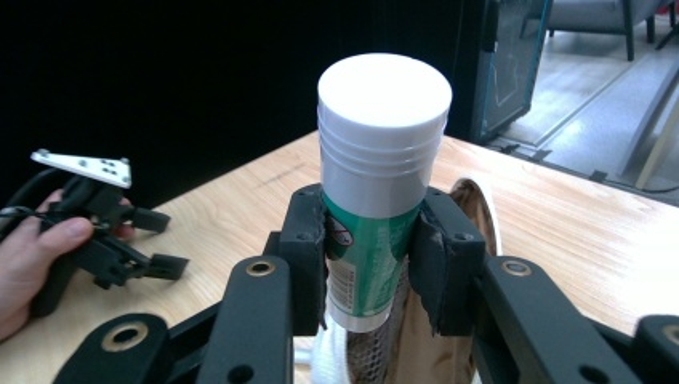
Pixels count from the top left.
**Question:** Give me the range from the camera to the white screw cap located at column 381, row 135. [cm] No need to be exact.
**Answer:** 7 cm

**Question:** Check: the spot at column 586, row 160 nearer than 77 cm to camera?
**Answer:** no

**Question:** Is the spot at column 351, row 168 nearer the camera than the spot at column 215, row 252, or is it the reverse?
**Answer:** the spot at column 351, row 168

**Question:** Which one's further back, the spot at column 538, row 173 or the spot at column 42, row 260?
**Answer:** the spot at column 538, row 173

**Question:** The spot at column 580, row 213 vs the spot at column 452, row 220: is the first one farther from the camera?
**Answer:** yes

